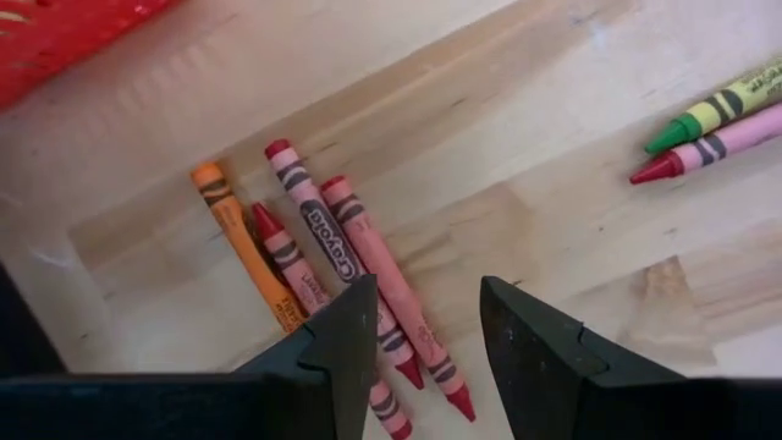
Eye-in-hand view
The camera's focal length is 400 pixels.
Query: If some code reports x(the orange crayon at (208, 176)) > x(the red crayon at (343, 202)) for this photo, which way across the image, right or left, does its x-axis run?
Result: left
Query: If I'm facing the camera, should I look to my right or left of the red crayon at (343, 202) to find the orange crayon at (208, 176)?
Result: right
